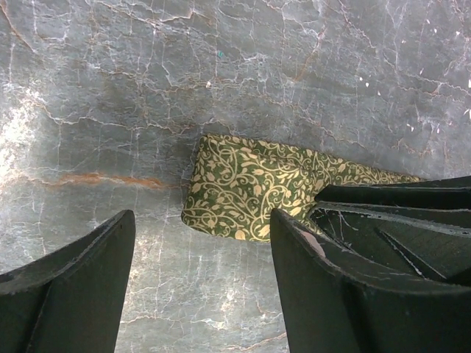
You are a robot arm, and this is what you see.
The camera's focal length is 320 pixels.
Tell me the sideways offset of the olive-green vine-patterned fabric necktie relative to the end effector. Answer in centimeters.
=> For the olive-green vine-patterned fabric necktie: 2.8 cm right.
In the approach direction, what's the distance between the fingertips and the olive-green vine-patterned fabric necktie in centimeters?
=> 2.3 cm along the approach axis.
